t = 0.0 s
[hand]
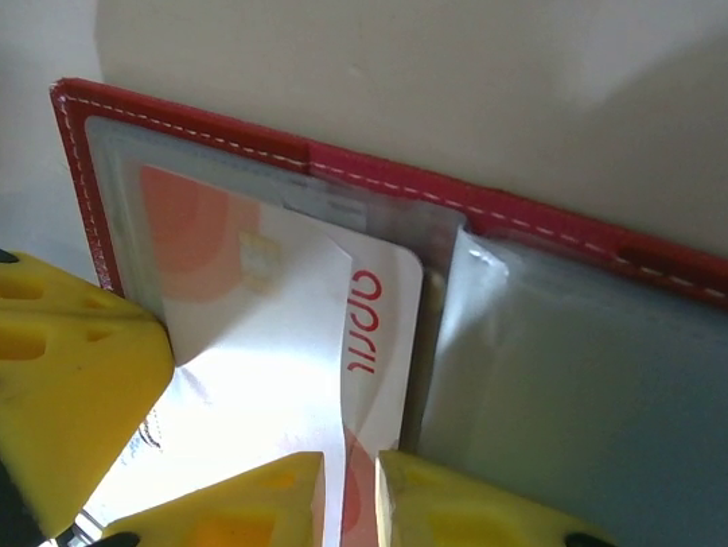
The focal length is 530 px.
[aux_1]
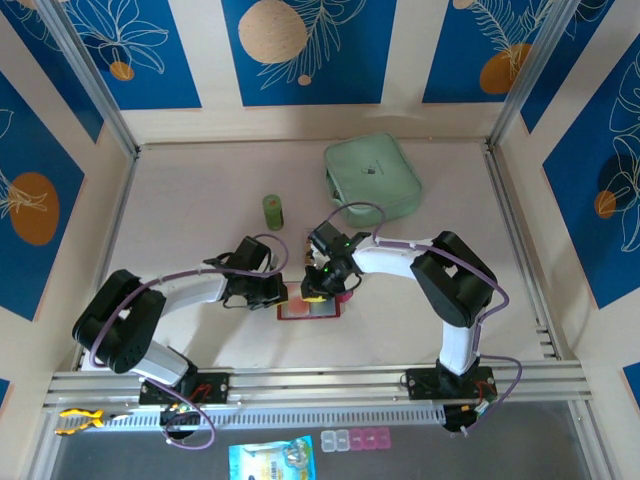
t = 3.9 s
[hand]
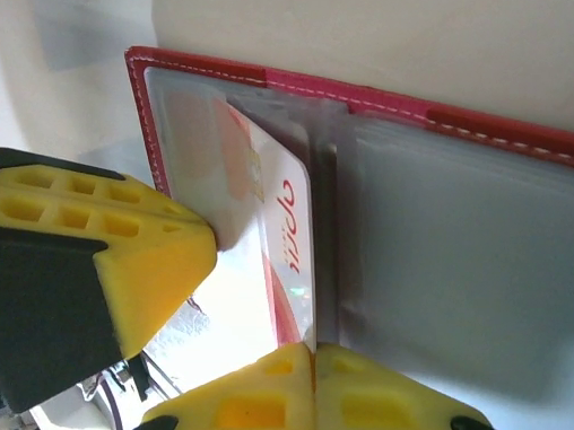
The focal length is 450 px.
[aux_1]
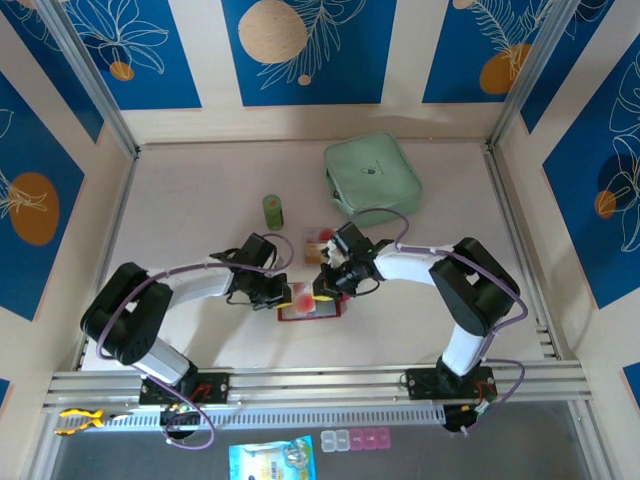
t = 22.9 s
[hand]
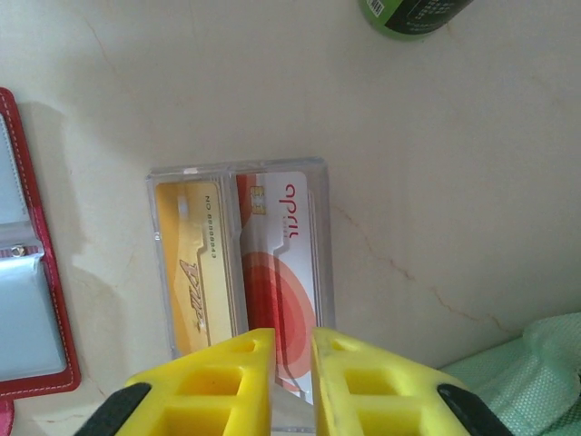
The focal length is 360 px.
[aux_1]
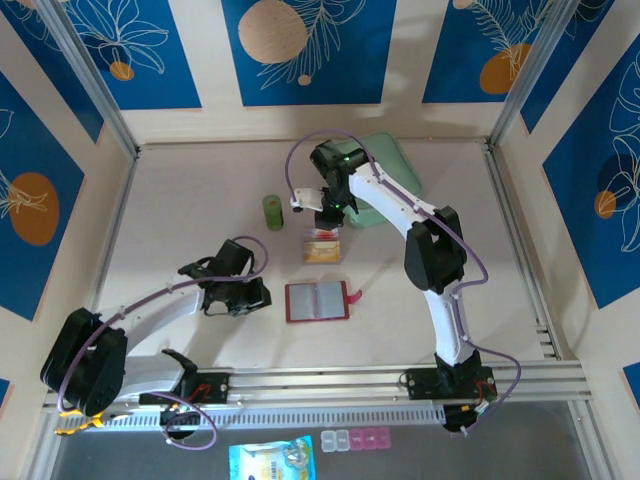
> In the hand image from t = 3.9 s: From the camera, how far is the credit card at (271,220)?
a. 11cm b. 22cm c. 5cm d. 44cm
a
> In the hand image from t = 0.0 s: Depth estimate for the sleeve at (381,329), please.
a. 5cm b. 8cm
b
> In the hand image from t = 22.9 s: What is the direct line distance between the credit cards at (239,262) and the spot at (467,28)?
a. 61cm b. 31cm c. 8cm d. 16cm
d
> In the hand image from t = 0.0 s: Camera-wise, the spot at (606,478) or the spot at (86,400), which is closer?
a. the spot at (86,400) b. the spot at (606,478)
b
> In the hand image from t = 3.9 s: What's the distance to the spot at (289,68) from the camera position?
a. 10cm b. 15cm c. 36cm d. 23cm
a
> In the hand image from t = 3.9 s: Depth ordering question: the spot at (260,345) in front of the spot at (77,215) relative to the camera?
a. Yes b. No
b
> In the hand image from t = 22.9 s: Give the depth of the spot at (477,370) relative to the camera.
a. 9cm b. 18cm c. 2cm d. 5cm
b
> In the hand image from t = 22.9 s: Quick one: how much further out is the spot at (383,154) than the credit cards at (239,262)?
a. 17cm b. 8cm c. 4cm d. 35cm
c
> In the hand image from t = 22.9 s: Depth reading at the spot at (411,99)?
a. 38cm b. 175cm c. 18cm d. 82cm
c
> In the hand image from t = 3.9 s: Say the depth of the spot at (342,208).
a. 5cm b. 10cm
b
